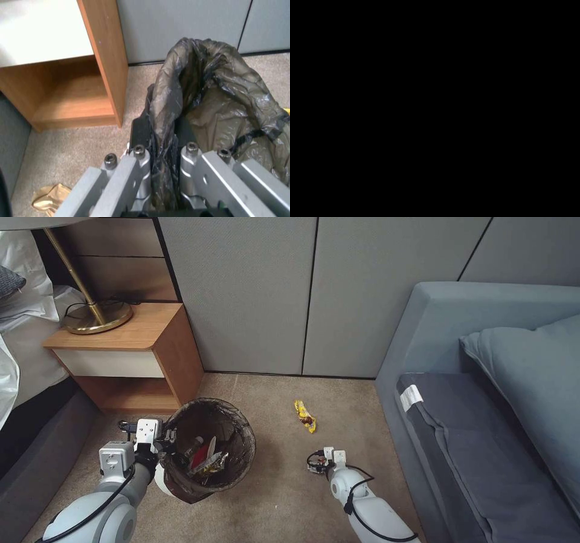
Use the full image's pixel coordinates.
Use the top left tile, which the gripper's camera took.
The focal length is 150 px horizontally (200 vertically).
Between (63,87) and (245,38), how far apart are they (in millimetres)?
901

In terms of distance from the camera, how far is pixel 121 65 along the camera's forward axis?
688mm

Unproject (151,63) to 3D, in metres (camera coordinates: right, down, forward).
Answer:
(0.041, -0.199, 0.829)

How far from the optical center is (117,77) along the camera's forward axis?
612mm

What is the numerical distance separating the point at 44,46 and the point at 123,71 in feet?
1.156

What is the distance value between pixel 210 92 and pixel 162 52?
24.28 inches

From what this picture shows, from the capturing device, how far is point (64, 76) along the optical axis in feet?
2.525

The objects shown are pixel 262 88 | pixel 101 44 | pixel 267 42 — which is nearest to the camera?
pixel 262 88

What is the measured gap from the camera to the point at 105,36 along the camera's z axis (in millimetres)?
496

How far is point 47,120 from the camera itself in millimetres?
638

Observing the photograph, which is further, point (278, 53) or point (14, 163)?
point (278, 53)

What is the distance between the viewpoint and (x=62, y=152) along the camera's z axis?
24.43 inches

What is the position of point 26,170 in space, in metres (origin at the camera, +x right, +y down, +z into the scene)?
(-0.482, 0.184, 0.600)

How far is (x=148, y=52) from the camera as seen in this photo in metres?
0.789

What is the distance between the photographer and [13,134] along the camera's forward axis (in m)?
0.600

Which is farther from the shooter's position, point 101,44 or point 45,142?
point 45,142

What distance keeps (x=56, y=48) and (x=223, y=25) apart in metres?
0.685

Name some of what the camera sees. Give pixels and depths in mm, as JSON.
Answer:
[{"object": "dark liner bag", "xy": [217, 99], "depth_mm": 201}]
